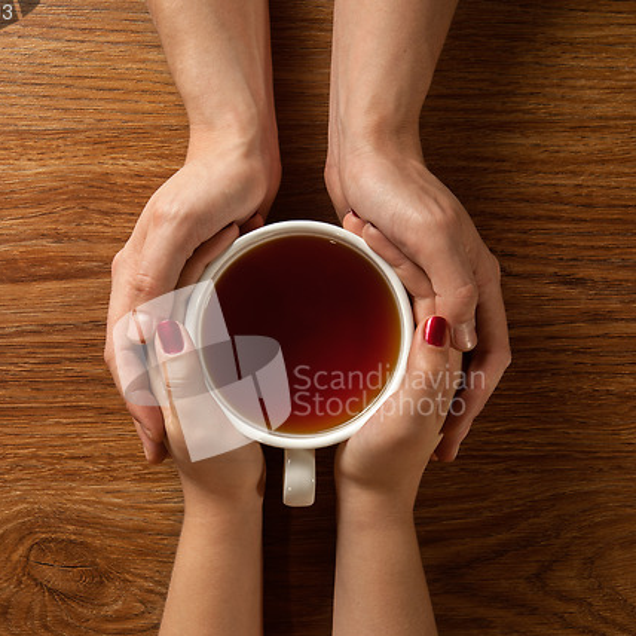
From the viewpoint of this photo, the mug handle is 54.2 cm away.
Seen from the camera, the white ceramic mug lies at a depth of 55.6 cm.
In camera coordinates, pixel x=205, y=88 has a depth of 58.5 cm.
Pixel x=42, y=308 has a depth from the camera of 61.7 cm.
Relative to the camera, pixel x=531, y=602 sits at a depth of 61.7 cm.
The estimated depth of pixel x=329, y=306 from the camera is 59.2 cm.
